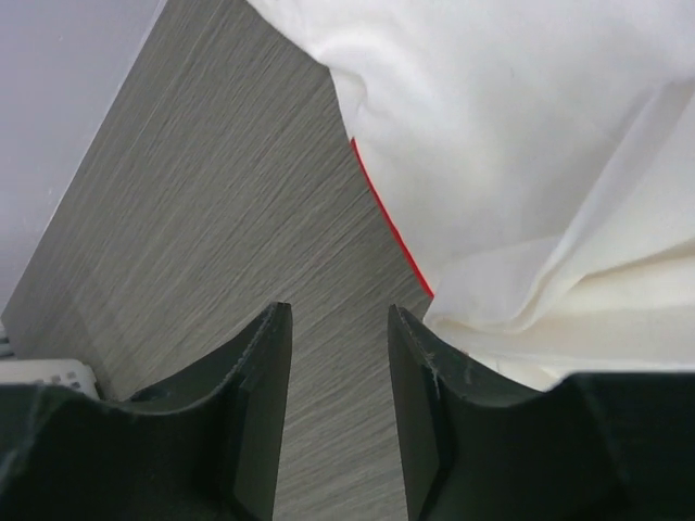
<question>distance from camera to the spot at pixel [348, 405]?</question>
<answer>24.4 cm</answer>
<question>Between the spot at pixel [73, 272] and the spot at pixel [265, 446], which is at greater depth?</question>
<answer>the spot at pixel [73, 272]</answer>
<question>How far back from the lens is the spot at pixel [383, 280]?</question>
<answer>22.2 cm</answer>
<question>Straight-line distance, the spot at pixel [383, 280] to the spot at pixel [318, 255]?</question>
<answer>4.3 cm</answer>
